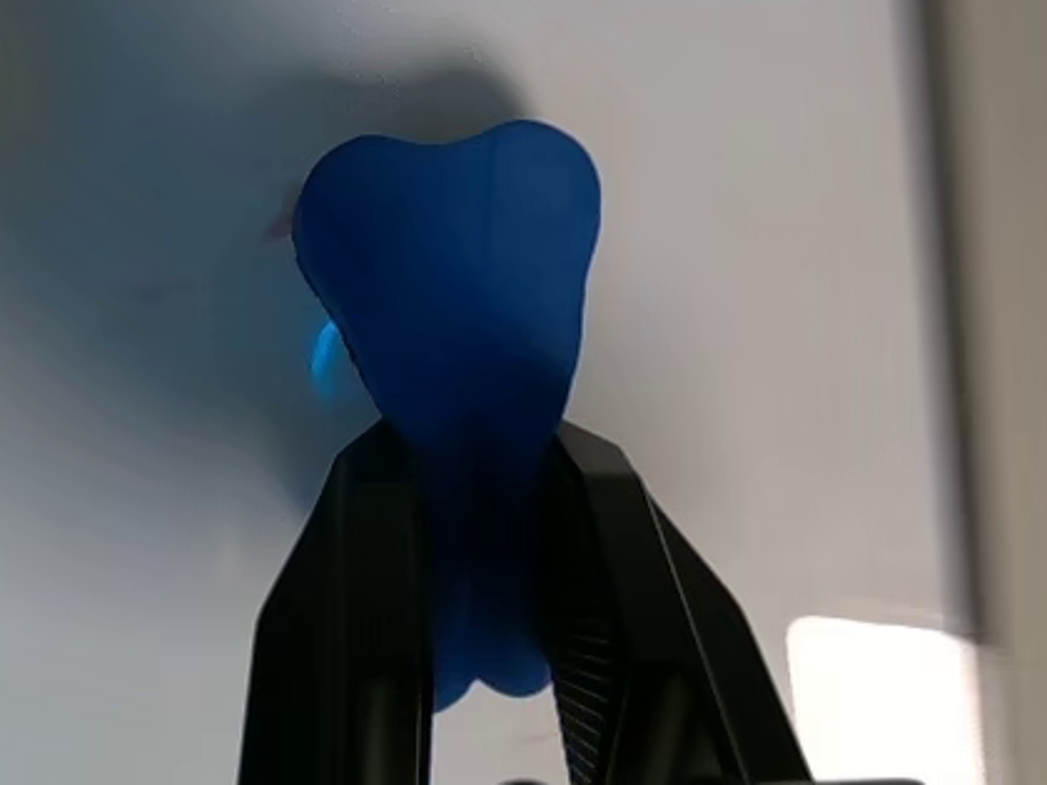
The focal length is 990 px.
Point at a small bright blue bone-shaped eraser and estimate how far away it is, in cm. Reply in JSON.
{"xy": [444, 255], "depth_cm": 12.5}
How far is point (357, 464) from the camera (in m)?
0.120
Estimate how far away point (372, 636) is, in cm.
8.8
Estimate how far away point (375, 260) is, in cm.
12.4
